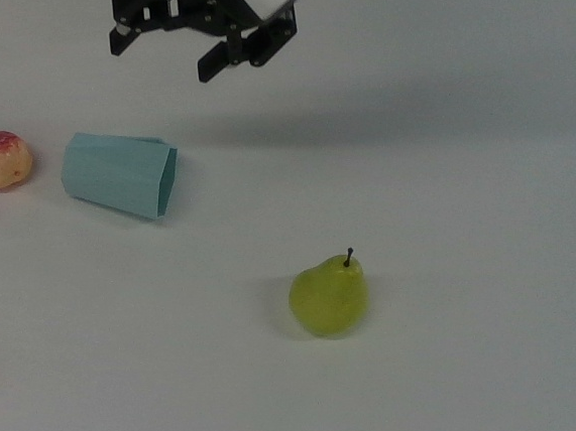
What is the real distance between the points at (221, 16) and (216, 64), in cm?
7.3
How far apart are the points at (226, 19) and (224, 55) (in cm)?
6.1
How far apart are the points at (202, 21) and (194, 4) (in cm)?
1.5
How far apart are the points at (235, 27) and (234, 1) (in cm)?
5.2
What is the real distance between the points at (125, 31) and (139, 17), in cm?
2.3
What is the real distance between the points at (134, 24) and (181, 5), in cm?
4.1
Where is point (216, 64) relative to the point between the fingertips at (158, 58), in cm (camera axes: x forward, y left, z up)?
0.1, -5.0, -0.5
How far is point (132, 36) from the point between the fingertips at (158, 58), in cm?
5.6
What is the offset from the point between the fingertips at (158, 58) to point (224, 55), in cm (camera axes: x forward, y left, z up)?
-0.6, -5.7, 0.1
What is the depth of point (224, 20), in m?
0.723
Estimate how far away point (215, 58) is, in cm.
79.2
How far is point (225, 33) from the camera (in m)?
0.741
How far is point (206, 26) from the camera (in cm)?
73.0
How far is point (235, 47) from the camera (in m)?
0.750
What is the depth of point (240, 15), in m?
0.678
